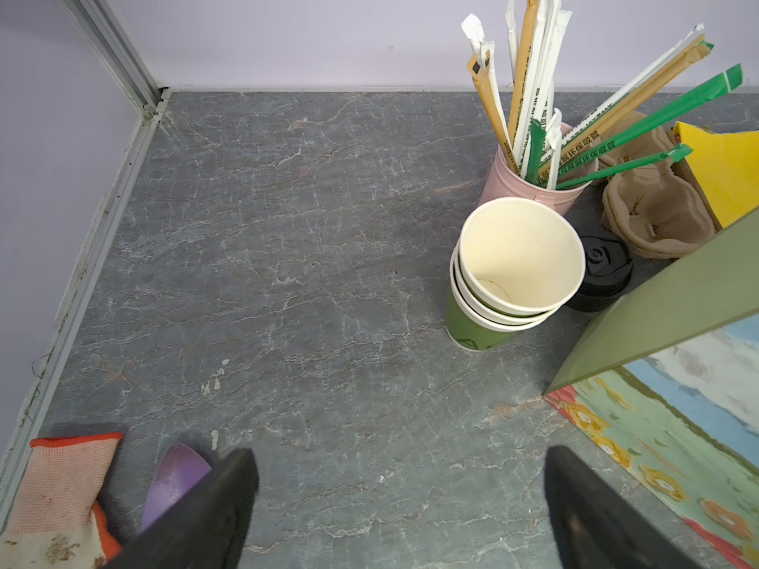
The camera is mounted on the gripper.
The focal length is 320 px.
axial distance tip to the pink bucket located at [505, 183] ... 25.9 centimetres.
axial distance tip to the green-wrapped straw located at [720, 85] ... 20.2 centimetres.
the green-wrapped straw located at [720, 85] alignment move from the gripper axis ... Right: 23.6 centimetres and up: 10.3 centimetres.
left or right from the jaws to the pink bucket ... Right.
